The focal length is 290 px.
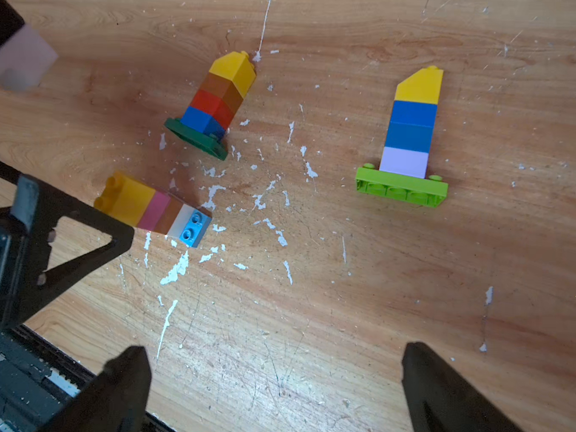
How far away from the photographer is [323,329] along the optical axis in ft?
0.783

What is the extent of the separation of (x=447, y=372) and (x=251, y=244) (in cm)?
20.2

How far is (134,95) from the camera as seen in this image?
1.135ft

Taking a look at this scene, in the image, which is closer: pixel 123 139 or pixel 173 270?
pixel 173 270

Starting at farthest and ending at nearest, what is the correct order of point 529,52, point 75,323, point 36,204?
point 75,323 > point 529,52 > point 36,204

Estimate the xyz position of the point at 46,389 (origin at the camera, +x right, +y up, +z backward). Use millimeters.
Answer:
(-247, -164, -291)

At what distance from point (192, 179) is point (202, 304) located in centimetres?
11.9

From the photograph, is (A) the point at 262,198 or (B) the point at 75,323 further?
(B) the point at 75,323

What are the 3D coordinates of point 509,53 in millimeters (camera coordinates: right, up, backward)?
(192, 132, -249)

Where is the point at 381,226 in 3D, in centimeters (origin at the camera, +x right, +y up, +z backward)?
(7.8, -0.7, -24.4)

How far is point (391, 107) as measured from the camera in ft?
0.865

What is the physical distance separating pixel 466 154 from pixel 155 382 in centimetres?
32.7

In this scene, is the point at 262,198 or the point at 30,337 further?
the point at 30,337

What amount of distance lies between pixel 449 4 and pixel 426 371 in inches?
12.52

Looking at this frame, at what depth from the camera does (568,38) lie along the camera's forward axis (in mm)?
241

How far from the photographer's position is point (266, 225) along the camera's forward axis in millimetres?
268

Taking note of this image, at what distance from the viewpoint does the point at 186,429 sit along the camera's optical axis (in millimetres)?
248

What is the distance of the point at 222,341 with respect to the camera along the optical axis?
25.5 cm

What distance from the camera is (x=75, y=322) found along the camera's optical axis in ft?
0.969

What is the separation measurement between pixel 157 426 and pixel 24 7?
0.651 meters

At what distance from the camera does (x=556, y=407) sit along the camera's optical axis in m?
0.198

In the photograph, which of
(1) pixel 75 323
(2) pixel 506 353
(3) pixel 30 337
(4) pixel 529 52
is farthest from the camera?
(3) pixel 30 337

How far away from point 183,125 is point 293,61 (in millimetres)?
133
